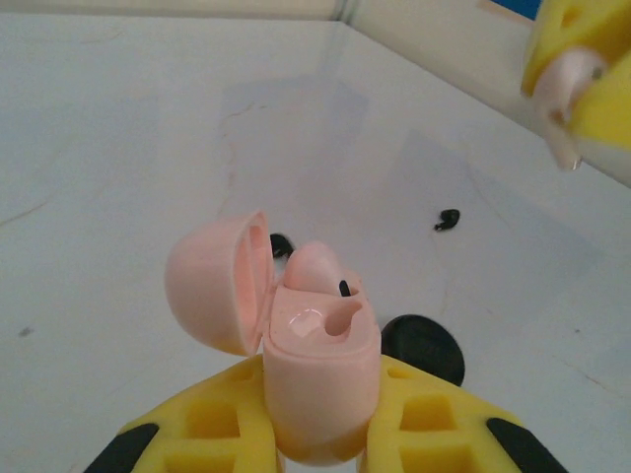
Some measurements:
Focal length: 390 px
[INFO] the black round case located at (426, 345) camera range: 207 millimetres
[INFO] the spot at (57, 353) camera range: 168 millimetres
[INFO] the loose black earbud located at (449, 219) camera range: 335 millimetres
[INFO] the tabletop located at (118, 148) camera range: 280 millimetres
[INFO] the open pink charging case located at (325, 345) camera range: 62 millimetres
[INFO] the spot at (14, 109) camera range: 276 millimetres
